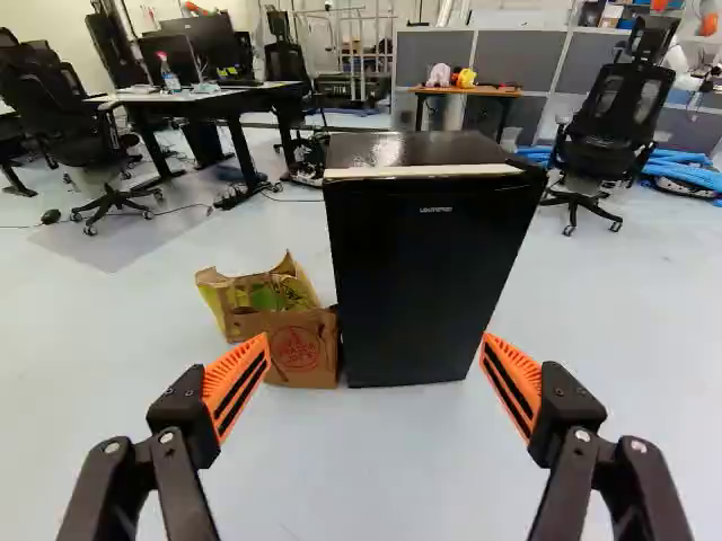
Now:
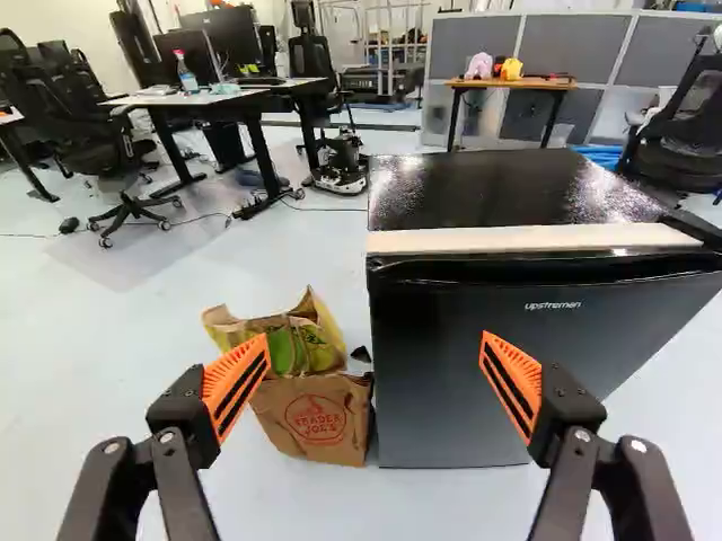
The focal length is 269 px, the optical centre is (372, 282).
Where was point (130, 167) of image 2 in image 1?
[116, 159]
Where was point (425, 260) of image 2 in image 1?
[358, 181]
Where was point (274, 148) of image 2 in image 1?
[253, 147]
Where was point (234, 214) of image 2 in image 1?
[215, 204]
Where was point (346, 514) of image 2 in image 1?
[321, 421]
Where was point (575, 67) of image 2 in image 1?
[522, 76]
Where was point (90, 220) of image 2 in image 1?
[73, 211]
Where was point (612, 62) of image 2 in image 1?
[552, 72]
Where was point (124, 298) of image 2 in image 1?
[113, 276]
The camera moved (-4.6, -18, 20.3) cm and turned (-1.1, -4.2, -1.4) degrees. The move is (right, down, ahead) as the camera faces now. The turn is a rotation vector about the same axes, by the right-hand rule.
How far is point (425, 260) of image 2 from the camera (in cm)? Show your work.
Same point in image 1: (358, 181)
Lens distortion: small
Corrected for the turn = (358, 181) rotated by (1.1, 4.2, 1.4) degrees = (380, 175)
Parallax in y = 175 - 260 = -85 px
Pixels from centre = 175 - 282 = -107 px
Depth = (focal length * move down - pixels from centre * move ahead) / parallax = (269 * (-18) - (-107) * 20.3) / (-85) = (-4842 - (-2172.1)) / (-85) = -2669.9 / (-85) = 31.4 cm
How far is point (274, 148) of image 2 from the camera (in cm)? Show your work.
Same point in image 1: (253, 147)
Lens distortion: small
Corrected for the turn = (253, 147) rotated by (1.1, 4.2, 1.4) degrees = (278, 142)
Parallax in y = 142 - 148 = -6 px, too small to triangulate
Depth ~ 337.9 cm
